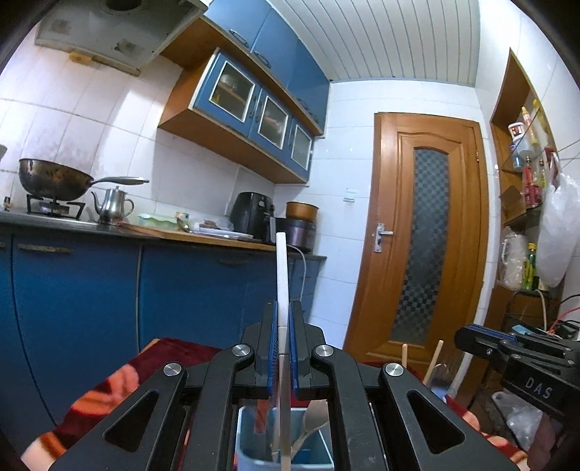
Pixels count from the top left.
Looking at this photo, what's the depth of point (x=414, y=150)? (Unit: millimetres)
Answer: Close to 1225mm.
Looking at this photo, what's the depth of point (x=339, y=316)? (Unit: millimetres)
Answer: Close to 1482mm.
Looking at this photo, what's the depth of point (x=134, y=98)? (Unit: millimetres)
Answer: Close to 720mm.
